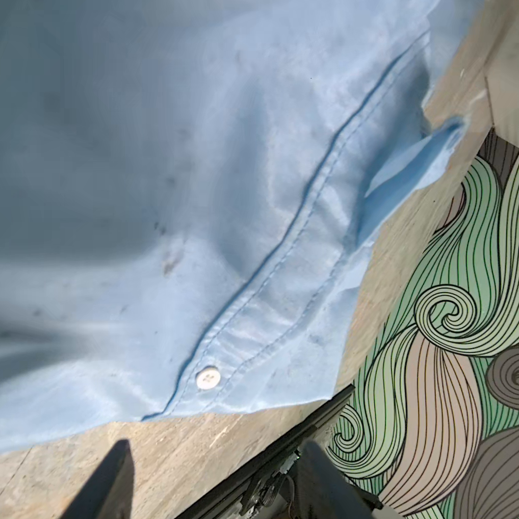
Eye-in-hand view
> What would it take, sideways and vertically, for the arm to point at the cloth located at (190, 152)?
a. 0.6 centimeters left, 7.0 centimeters up
b. 0.6 centimeters left, 7.0 centimeters down
a
> Quick one: lateral offset from the jaws to the white button?
0.2 centimeters left
> How far ahead of your fingertips is the cloth, counting only the way the gripper faces?
a. 3.5 centimeters
b. 6.8 centimeters
a
> How far ahead of your fingertips is the white button, counting only the way the gripper faces?
a. 7.7 centimeters
b. 5.3 centimeters
b
